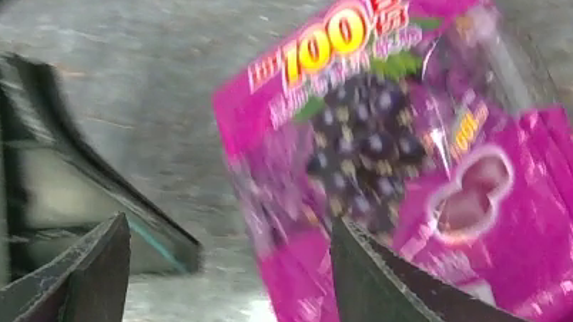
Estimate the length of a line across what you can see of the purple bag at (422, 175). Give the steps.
True span: about 12.8 cm
Edge pixels: (256, 256), (556, 110)
Apparent span = sqrt((556 - 256)^2 + (256 - 110)^2) = 334 px
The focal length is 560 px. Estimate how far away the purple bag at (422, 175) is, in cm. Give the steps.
Distance = focal length * true span / apparent span = 560 * 12.8 / 334 = 21.5 cm
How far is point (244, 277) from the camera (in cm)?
30.0
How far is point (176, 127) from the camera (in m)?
0.34
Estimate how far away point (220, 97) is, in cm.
27.7
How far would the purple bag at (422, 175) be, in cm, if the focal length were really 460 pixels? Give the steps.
Distance = focal length * true span / apparent span = 460 * 12.8 / 334 = 17.6 cm
